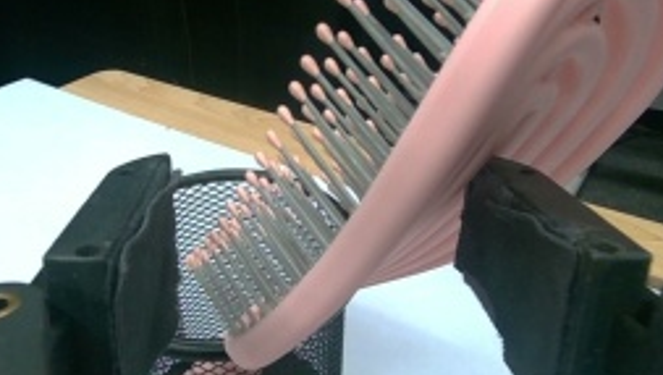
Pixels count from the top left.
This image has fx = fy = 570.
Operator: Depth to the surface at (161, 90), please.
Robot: 56.2 centimetres
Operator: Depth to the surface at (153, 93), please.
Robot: 55.7 centimetres
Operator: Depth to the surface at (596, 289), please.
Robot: 7.3 centimetres
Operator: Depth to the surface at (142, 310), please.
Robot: 7.8 centimetres
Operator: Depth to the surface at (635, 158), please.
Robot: 179.5 centimetres
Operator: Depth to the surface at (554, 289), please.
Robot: 7.7 centimetres
